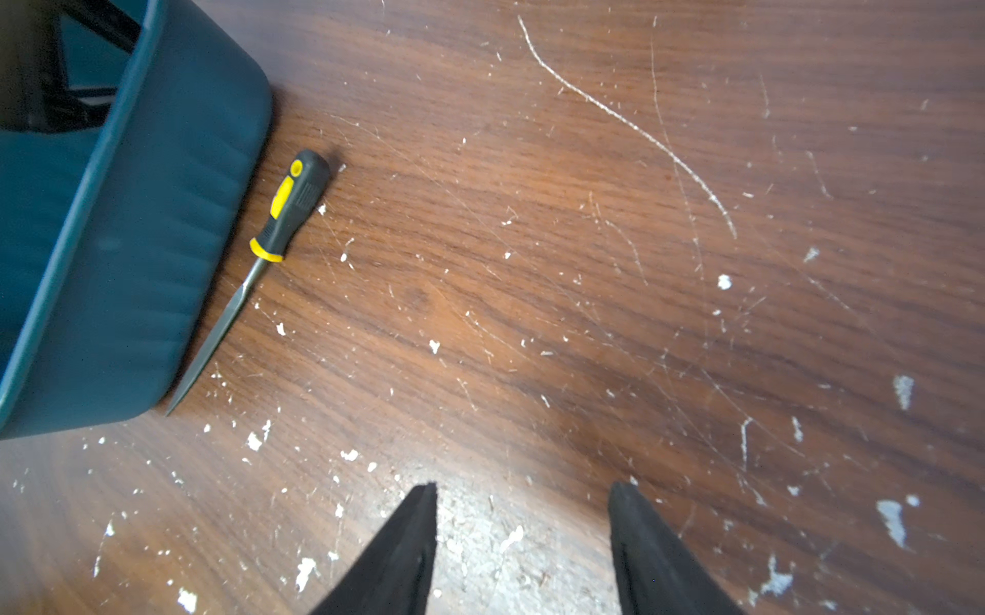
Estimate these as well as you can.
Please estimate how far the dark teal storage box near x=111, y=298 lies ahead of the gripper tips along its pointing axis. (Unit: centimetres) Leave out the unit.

9.0

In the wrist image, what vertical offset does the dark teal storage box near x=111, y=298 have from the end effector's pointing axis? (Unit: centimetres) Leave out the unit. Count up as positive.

1.7

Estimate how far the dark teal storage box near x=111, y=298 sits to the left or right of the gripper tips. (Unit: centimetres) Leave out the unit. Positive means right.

-19.9

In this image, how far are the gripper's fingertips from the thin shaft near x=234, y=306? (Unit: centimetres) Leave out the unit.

21.3

